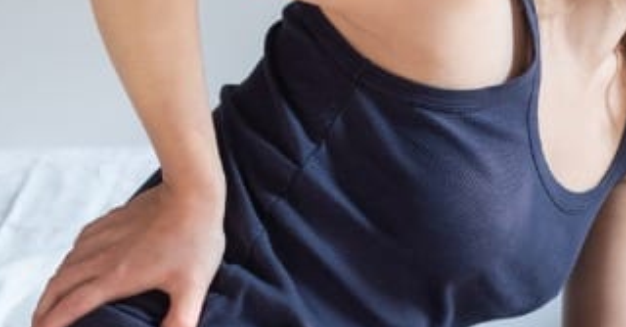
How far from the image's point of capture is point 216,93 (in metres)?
3.08

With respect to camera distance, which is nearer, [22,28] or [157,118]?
[157,118]

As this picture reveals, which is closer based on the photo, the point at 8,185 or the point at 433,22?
the point at 433,22

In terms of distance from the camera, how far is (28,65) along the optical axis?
3109mm

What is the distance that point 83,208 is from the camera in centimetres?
275

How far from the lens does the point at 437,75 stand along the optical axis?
128cm

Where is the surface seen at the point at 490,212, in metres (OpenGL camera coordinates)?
(0.13, -0.04, -1.31)

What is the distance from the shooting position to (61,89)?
3.10 meters

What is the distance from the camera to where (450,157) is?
1.29m

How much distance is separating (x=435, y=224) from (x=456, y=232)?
0.7 inches

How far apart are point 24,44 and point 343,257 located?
188 centimetres

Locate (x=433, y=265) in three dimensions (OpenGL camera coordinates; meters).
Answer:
(0.09, -0.07, -1.32)

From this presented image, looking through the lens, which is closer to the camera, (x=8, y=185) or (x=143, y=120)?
(x=143, y=120)

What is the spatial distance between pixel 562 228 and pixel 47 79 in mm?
1827

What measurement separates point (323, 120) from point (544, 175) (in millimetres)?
180

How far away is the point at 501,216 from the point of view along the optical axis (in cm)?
132

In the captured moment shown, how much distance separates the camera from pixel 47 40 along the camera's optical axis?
3.10 meters

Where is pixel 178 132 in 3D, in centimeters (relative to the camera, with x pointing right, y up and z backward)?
(-9, 2, -130)

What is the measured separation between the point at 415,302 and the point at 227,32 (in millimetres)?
1750

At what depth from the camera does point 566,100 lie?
4.75ft

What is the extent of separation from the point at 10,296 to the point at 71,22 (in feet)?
2.47
